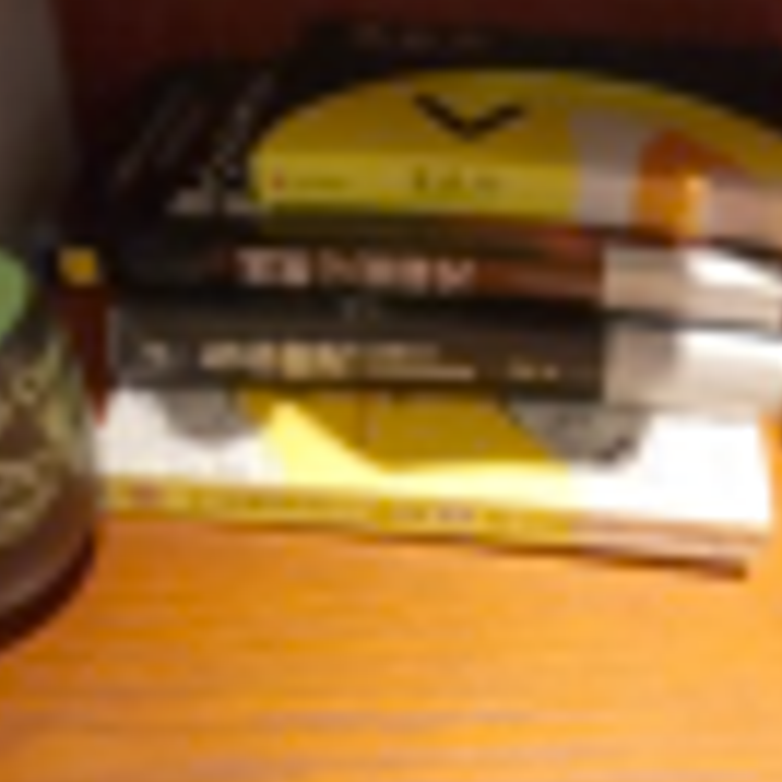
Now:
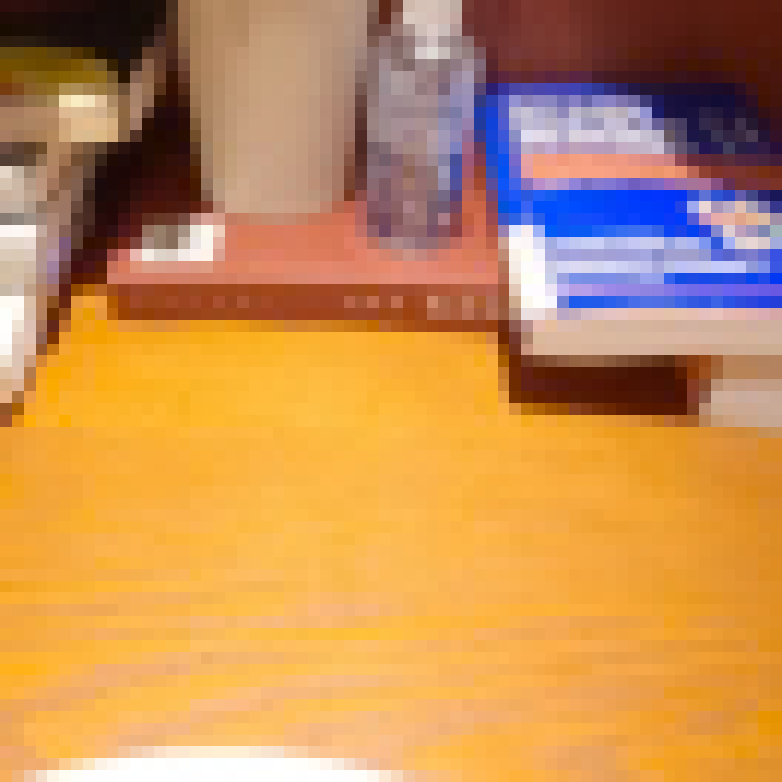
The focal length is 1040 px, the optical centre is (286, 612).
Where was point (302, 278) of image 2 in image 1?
out of view
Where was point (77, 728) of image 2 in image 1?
out of view
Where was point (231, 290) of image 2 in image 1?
out of view
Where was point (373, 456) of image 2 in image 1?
out of view
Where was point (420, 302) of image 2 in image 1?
out of view
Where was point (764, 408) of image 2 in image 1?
out of view
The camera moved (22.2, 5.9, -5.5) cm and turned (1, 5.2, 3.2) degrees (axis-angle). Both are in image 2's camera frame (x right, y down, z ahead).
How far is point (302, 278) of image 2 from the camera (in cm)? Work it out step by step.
Match in image 1: out of view, so can't triangulate
Depth ~ 40.1 cm
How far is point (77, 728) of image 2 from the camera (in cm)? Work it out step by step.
Match in image 1: out of view, so can't triangulate
Depth ~ 29.5 cm
